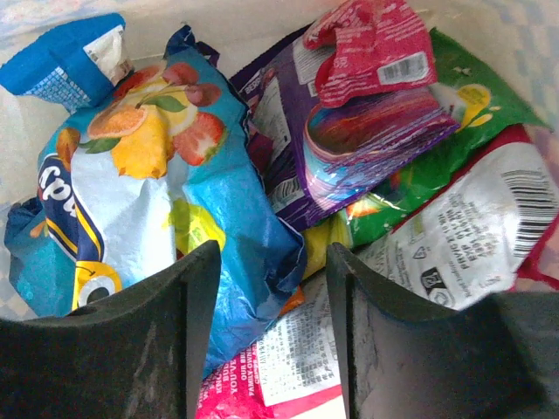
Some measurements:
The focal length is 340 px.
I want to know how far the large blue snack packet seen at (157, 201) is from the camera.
17.0 cm or so.
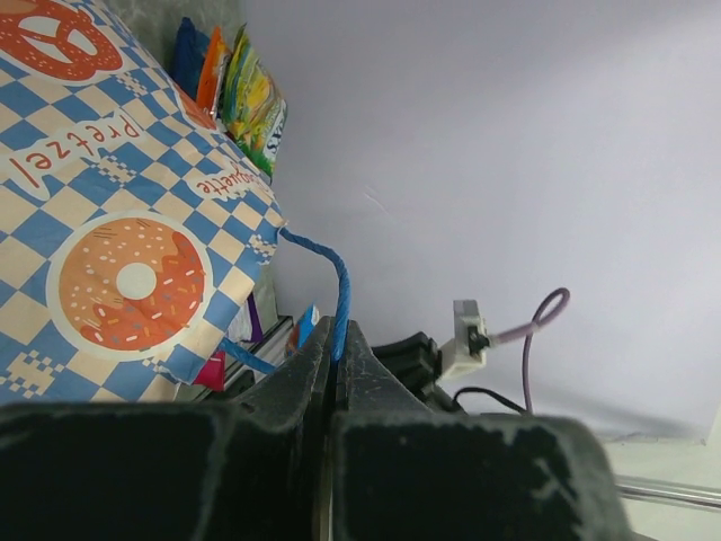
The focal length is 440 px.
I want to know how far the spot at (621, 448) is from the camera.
88.4 cm or so.
